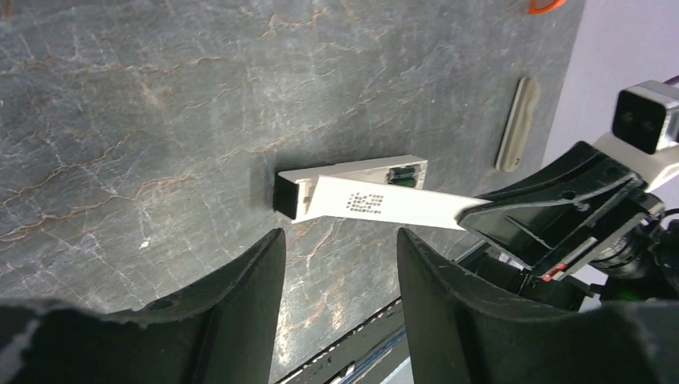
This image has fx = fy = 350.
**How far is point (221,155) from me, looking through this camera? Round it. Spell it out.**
nineteen centimetres

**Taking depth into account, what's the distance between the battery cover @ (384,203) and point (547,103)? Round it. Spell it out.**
fifty-two centimetres

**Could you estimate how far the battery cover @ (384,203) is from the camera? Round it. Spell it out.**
twenty-four centimetres

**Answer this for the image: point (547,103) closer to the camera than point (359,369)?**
no

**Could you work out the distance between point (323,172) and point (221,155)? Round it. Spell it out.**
seven centimetres

